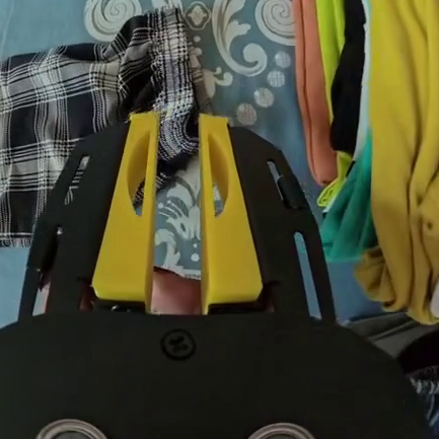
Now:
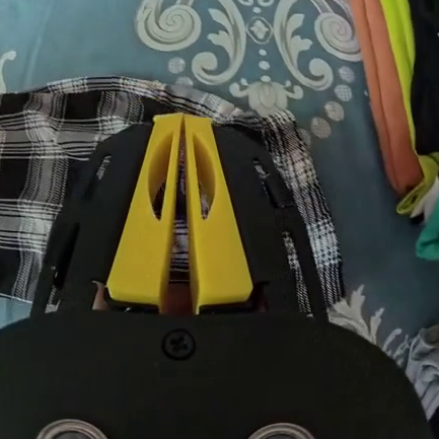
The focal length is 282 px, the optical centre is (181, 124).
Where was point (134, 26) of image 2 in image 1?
[82, 17]
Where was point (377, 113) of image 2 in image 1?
[302, 101]
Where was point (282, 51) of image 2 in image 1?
[217, 36]
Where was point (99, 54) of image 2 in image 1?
[52, 45]
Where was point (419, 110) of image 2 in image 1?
[337, 101]
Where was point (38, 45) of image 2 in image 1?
[3, 38]
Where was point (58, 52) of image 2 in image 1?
[19, 44]
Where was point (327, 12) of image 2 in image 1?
out of view
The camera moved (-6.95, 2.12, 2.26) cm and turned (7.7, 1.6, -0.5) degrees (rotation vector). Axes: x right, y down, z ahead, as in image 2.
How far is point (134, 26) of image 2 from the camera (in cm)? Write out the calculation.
In image 1: (82, 17)
Lens distortion: too large to triangulate
Estimated depth ~ 28.1 cm
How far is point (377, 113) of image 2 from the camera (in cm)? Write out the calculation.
In image 1: (302, 101)
Lens distortion: too large to triangulate
Estimated depth ~ 20.1 cm
